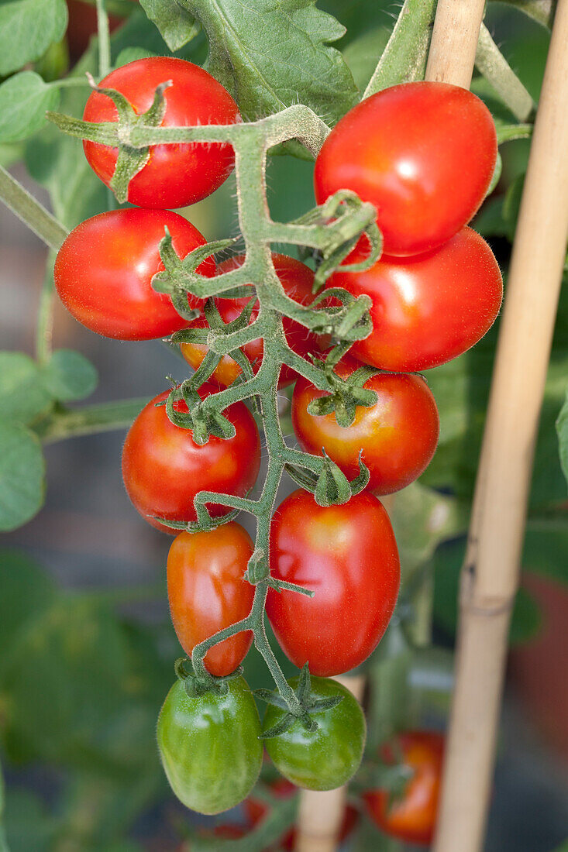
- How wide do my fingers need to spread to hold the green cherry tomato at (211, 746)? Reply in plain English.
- Around 2.4 cm across.
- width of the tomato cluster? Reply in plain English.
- 8.8 cm, roughly.
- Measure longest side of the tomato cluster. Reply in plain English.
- 16.8 cm end to end.
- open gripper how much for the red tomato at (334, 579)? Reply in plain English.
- Approximately 2.9 cm.
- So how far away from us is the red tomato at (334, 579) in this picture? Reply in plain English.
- The depth is 28.1 cm.
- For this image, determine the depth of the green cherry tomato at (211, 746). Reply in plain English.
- About 28.5 cm from the camera.
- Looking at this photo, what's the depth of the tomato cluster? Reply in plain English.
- Looks like 28.1 cm.
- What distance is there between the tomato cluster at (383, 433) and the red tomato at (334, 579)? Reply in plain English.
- Roughly 3.6 cm in a straight line.
